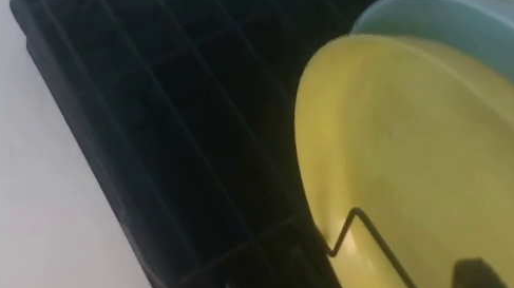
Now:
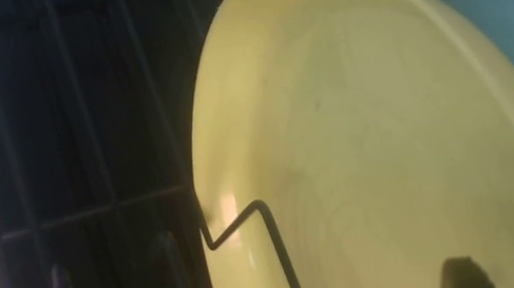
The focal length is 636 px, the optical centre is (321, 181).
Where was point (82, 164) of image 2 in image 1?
[220, 219]
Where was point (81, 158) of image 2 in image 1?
[218, 215]
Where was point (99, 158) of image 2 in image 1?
[231, 212]
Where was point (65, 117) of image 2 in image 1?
[200, 187]
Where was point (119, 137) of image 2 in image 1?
[241, 192]
